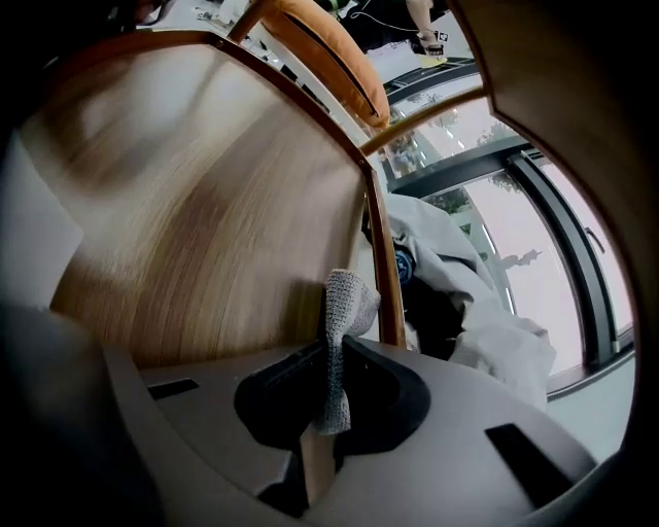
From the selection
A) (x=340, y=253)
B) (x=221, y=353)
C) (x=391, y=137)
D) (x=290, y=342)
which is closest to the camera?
(x=221, y=353)

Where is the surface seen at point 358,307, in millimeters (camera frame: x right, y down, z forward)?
(16, 32, 108)

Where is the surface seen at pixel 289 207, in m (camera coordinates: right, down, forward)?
(-0.032, -0.038, 0.103)

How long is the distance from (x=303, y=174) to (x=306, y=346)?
0.427 feet

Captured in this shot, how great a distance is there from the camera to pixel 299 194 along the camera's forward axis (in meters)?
0.112

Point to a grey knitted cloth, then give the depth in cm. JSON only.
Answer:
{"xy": [346, 304], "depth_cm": 10.3}

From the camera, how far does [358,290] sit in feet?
0.356

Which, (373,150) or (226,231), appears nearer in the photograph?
(226,231)

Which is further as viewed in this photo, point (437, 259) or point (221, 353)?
point (437, 259)

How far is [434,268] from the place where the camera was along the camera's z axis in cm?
25.4

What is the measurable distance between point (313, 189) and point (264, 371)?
0.131 metres

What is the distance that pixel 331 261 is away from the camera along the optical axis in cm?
12.7

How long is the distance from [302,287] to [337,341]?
0.140ft

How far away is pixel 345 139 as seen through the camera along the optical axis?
16.9cm

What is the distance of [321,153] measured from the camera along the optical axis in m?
0.144

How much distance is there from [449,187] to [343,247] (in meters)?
0.796

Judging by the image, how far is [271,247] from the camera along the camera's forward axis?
87 millimetres

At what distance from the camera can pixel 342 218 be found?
0.151 metres
